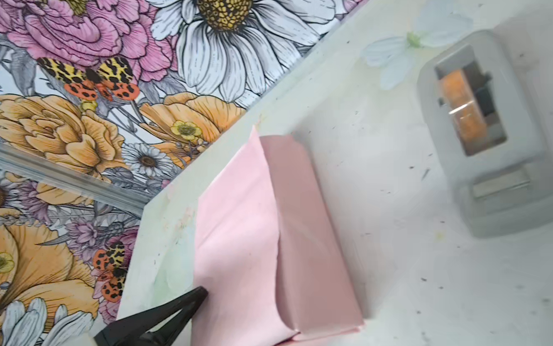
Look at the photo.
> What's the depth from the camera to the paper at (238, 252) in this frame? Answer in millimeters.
Maybe 242 mm.
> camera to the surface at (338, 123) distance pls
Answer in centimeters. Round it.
Close to 33 cm.
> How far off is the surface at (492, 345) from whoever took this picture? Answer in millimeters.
Its depth is about 147 mm.
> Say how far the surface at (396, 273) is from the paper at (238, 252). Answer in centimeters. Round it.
About 13 cm.
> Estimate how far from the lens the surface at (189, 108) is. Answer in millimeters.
Somewhere near 595 mm.
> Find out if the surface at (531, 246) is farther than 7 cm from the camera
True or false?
true
